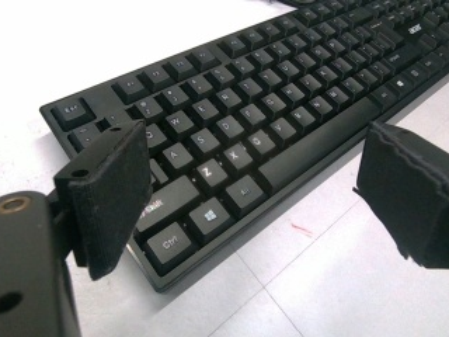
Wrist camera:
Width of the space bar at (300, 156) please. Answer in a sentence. From the image, the width of the space bar at (300, 156) is estimated at 0.7 in.
